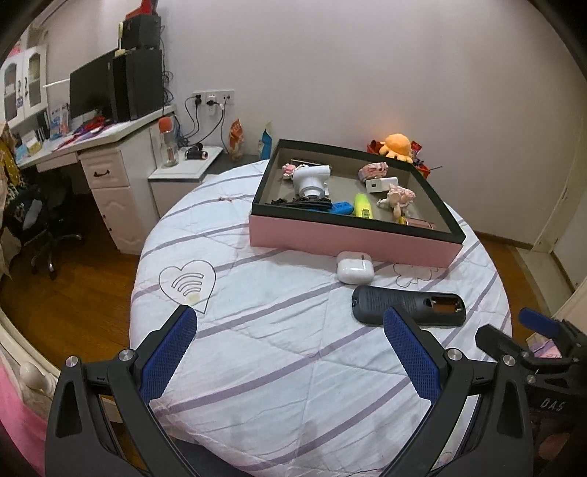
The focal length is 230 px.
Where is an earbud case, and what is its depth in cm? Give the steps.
Pixel: (354, 266)
Opposite edges: (336, 268), (374, 268)
Apparent span = 374 - 336 = 38 px
Actual span ≈ 4.2 cm
Distance from the camera = focal length * actual span / apparent span = 230 * 4.2 / 38 = 25.4 cm
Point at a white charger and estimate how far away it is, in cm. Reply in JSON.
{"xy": [381, 184], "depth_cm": 35.4}
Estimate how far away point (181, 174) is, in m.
0.959
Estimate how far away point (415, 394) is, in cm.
14.4
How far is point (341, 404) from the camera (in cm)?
14.3
